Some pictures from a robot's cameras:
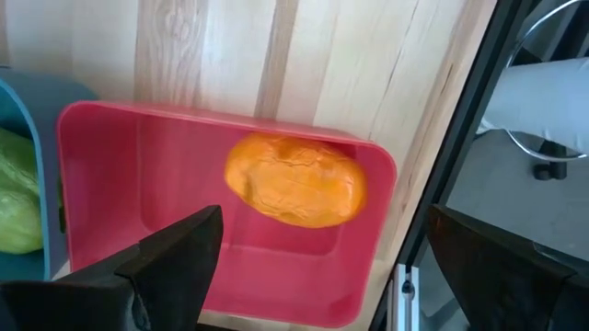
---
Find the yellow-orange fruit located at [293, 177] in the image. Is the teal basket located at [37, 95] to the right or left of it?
Left.

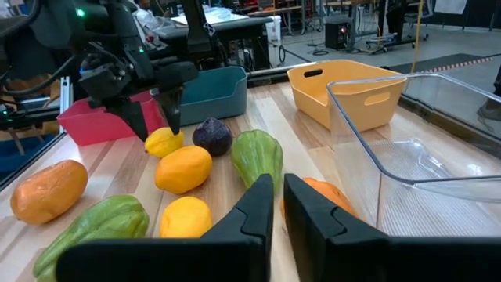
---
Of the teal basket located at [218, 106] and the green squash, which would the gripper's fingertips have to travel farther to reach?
The teal basket.

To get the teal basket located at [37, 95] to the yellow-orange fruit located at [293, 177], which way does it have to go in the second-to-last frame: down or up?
Down.

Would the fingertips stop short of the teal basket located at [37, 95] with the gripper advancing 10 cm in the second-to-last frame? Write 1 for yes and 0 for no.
0

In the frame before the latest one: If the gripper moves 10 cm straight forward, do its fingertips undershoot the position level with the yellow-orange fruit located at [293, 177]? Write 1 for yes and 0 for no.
0

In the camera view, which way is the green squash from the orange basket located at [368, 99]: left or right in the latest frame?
Left.

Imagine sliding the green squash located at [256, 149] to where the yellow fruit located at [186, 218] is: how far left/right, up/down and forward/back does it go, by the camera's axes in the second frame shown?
6.6 cm to the left; 6.3 cm down; 9.2 cm back.

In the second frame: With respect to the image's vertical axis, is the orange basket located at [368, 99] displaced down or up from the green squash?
Up.

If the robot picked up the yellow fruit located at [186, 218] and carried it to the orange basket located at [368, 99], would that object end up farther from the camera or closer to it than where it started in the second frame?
Farther.

